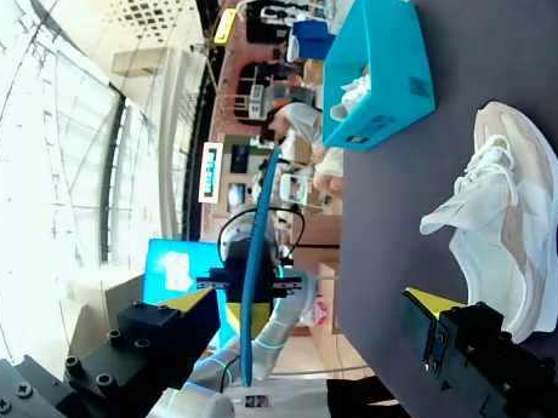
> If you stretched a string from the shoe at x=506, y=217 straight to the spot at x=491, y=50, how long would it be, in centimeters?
27.6 cm
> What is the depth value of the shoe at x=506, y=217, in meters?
0.154 m
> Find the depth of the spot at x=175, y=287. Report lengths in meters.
1.464 m
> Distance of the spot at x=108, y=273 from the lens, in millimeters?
5041 mm
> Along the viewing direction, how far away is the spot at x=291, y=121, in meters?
1.946 m
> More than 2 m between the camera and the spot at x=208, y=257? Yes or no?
no
